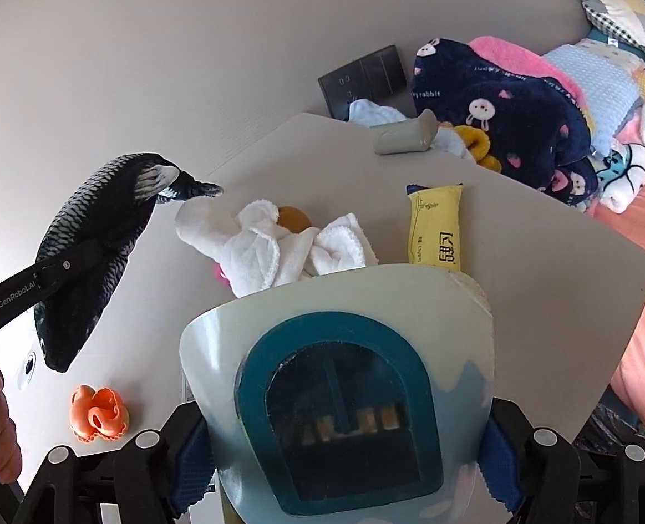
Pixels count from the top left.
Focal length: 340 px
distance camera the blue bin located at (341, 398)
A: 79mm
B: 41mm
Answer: A
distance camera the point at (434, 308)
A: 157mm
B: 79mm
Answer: B
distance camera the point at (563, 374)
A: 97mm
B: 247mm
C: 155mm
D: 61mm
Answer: C
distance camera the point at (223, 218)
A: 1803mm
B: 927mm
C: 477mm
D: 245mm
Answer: D
